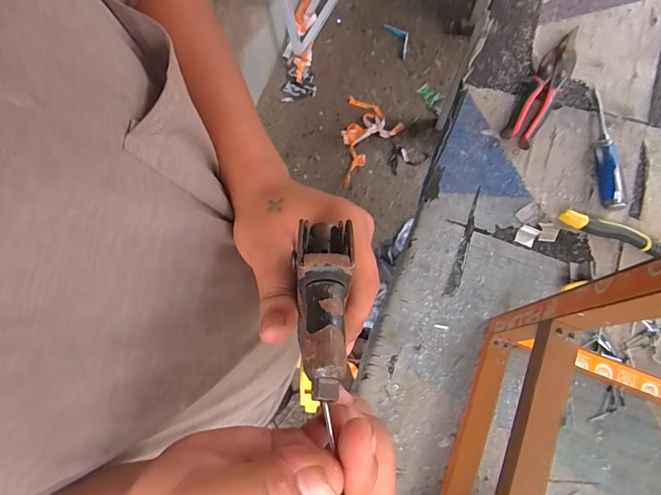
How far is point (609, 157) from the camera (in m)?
0.543
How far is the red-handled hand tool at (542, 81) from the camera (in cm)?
58.4
